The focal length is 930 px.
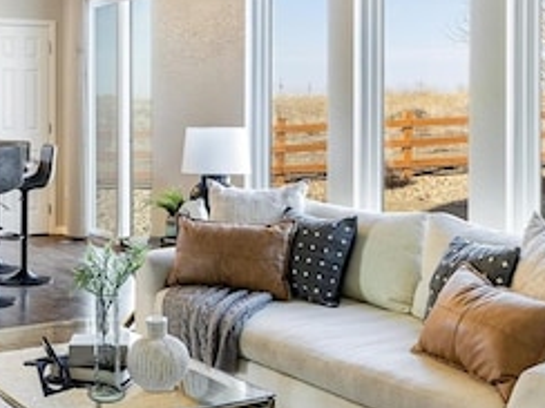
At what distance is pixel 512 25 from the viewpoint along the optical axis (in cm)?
419

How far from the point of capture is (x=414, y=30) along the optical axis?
4697mm

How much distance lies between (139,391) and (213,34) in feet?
11.1

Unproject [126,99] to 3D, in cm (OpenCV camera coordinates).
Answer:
(-135, -97, 844)

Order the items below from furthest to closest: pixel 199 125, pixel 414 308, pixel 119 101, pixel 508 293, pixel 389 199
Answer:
pixel 119 101 > pixel 199 125 > pixel 389 199 > pixel 414 308 > pixel 508 293

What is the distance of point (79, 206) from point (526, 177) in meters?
5.53

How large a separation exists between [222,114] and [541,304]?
3.07 meters

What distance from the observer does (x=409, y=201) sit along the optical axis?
4.79 metres

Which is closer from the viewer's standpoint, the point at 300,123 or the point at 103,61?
the point at 300,123

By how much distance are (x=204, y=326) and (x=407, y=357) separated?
0.95 meters

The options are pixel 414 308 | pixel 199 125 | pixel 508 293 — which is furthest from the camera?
pixel 199 125

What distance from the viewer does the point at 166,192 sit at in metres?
5.94

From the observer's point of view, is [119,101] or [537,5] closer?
[537,5]

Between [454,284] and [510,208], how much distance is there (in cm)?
98

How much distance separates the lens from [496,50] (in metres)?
4.22

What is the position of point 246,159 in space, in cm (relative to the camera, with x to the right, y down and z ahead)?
(-15, -25, 524)

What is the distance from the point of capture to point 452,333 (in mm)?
3209

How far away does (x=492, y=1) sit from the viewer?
13.9ft

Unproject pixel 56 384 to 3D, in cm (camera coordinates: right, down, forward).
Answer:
(-68, 57, 292)

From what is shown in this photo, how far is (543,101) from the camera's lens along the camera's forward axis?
417 centimetres

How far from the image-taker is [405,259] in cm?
404

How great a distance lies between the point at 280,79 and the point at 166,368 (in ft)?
9.64
